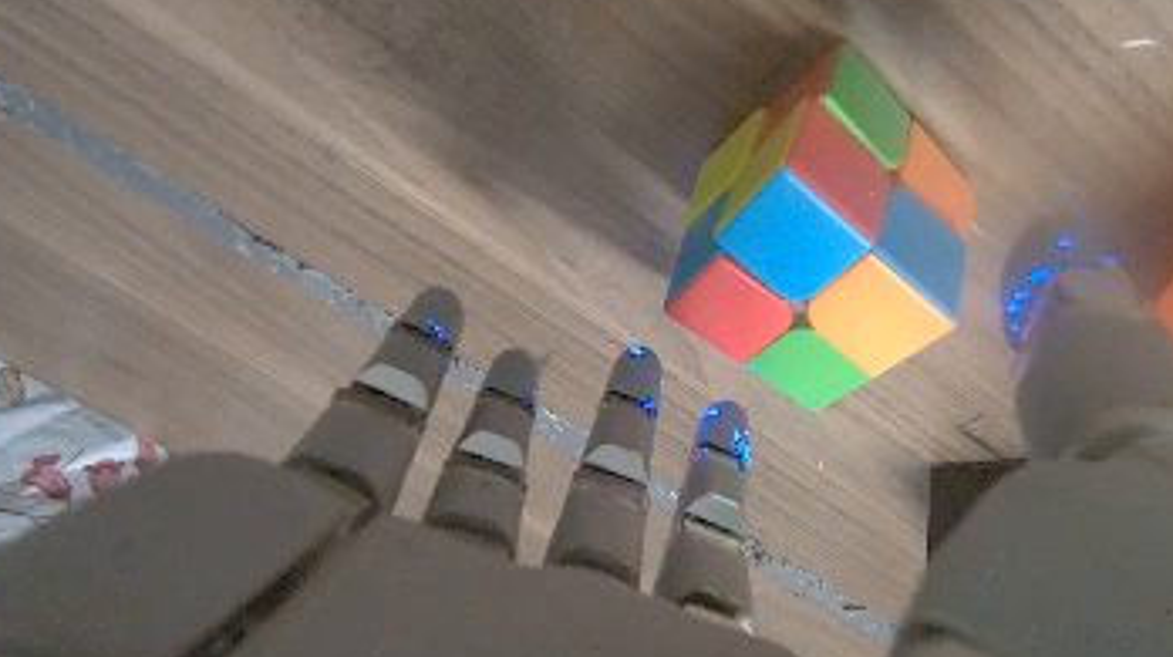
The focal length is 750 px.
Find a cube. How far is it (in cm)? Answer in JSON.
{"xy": [800, 365], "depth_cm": 17.6}
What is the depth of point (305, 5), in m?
0.205
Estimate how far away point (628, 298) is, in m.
0.254
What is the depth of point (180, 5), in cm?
21.7
